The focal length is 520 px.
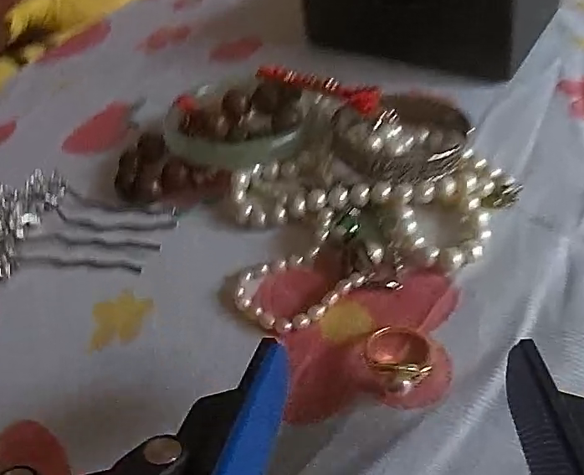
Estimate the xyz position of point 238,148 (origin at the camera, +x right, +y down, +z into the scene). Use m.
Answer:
(-0.022, -0.035, 0.204)

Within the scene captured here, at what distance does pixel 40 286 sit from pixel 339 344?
0.424ft

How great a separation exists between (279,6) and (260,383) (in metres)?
0.336

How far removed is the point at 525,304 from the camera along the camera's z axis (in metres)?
0.150

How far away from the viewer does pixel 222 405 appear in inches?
3.58

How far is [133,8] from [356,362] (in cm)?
42.0

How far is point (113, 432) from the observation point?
0.482 feet

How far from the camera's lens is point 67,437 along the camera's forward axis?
148mm

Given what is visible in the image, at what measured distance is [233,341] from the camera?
0.535 feet

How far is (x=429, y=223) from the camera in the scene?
179mm

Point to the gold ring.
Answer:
(397, 354)

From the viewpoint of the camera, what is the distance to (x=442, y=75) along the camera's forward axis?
10.01 inches

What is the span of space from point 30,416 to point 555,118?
252mm

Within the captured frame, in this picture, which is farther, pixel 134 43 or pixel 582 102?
pixel 134 43

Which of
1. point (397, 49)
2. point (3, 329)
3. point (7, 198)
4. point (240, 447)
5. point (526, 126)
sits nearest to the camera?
point (240, 447)

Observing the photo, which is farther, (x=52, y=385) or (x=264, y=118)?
(x=264, y=118)

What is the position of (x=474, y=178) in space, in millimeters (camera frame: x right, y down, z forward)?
(66, -22, 179)

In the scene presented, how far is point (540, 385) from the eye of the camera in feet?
0.287
